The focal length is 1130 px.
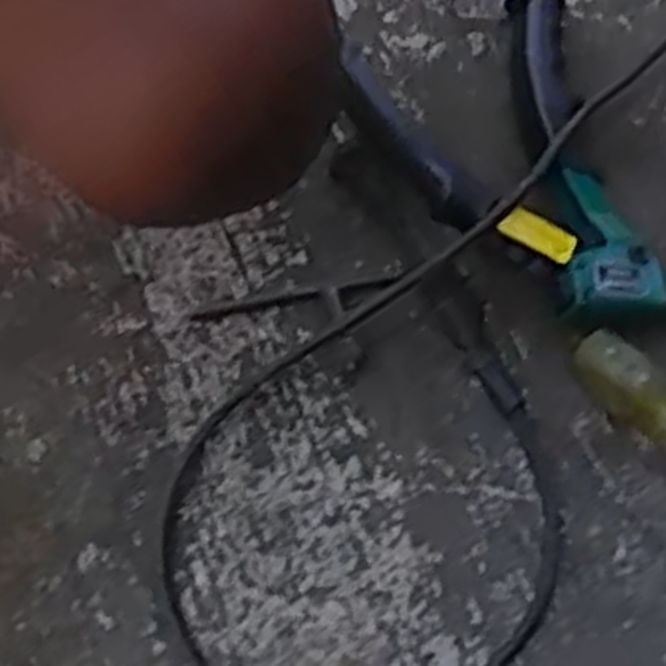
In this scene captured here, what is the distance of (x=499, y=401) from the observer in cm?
53.6

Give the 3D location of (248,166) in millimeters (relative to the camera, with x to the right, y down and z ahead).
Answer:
(-26, -52, 347)

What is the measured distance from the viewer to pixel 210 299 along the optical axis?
561 mm

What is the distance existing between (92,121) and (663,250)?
323mm

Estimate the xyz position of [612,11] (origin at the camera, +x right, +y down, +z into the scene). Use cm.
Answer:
(15.3, -17.6, 62.2)

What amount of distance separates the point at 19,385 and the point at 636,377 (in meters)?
0.287

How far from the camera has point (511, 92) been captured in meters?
0.597

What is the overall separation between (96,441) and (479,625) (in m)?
0.193

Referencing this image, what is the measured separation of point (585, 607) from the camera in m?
0.508

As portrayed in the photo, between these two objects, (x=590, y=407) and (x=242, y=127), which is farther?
(x=590, y=407)

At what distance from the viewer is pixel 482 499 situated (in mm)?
523

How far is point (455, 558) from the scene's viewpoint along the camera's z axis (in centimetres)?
51.4

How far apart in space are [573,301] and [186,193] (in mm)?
233

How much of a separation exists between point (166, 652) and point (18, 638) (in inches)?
2.58

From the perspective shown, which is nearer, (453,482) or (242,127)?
(242,127)

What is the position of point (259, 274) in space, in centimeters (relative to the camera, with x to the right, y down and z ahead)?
(-3.7, -3.0, 56.7)

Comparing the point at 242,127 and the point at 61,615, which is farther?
the point at 61,615

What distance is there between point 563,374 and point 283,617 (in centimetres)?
17.3

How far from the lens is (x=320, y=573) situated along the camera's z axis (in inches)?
20.04

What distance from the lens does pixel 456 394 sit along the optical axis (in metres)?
0.539

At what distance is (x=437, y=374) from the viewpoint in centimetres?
54.2
